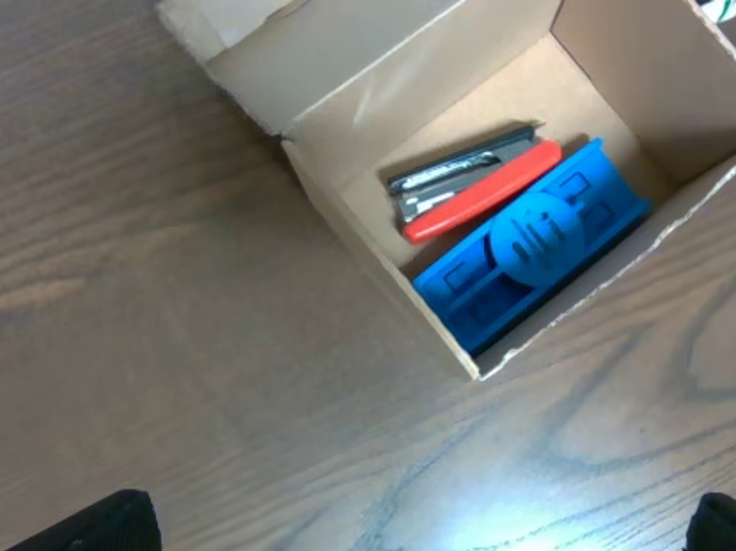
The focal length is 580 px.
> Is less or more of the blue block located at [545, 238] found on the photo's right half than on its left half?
more
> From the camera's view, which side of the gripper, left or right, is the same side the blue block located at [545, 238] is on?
right
